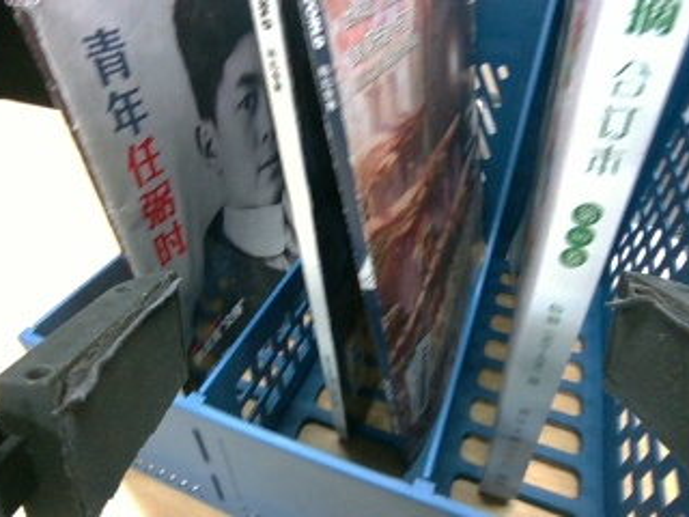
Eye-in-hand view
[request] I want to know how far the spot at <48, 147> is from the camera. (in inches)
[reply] Somewhere near 19.9 in.
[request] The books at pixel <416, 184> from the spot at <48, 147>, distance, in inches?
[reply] Close to 18.9 in.
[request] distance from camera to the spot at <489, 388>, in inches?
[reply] 10.6 in or so.
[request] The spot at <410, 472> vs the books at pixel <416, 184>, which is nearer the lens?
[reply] The books at pixel <416, 184> is closer.
